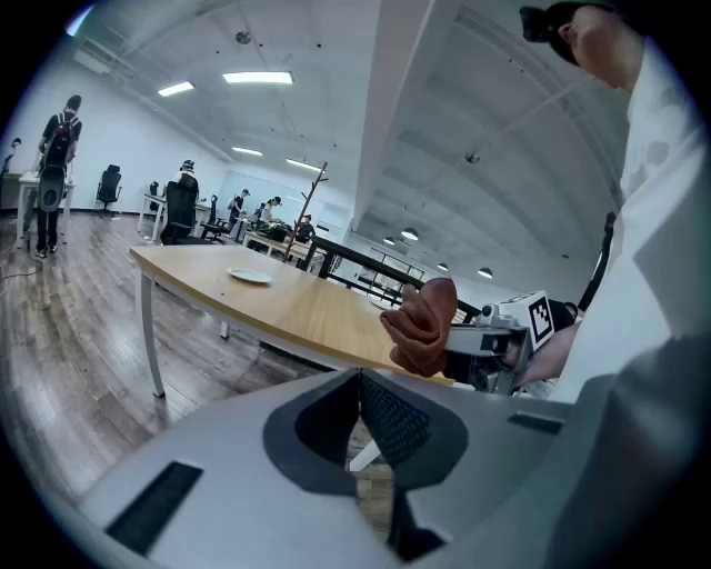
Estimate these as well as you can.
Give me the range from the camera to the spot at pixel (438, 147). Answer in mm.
Roughly 2629 millimeters.
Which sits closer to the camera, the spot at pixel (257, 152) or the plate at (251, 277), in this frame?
That's the plate at (251, 277).
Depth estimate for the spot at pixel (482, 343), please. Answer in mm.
That's 162 millimeters.
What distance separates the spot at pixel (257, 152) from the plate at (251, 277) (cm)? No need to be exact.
They're about 585 centimeters apart.
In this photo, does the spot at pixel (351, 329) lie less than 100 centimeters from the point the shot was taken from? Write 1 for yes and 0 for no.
1
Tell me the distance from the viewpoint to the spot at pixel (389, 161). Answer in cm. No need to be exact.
The depth is 360 centimeters.
